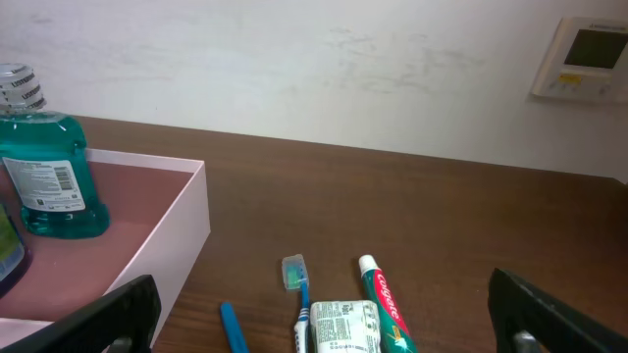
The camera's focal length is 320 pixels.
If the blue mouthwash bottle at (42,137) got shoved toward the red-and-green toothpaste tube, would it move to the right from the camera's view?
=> yes
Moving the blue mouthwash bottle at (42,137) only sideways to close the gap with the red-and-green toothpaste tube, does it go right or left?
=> right
